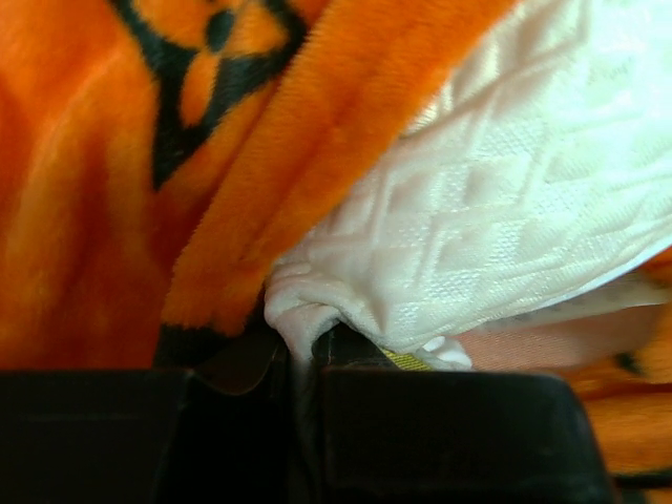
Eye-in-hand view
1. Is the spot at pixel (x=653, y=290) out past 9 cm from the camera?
yes
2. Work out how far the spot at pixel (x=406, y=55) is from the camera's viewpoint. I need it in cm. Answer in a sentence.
From the viewpoint of this photo, the spot at pixel (x=406, y=55) is 9 cm away.
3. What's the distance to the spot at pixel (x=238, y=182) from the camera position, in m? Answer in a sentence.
The distance from the camera to the spot at pixel (x=238, y=182) is 0.09 m.
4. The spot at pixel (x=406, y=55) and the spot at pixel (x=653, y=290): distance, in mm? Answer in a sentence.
Measured point to point, the spot at pixel (x=406, y=55) and the spot at pixel (x=653, y=290) are 121 mm apart.
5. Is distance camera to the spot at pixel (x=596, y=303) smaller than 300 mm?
yes
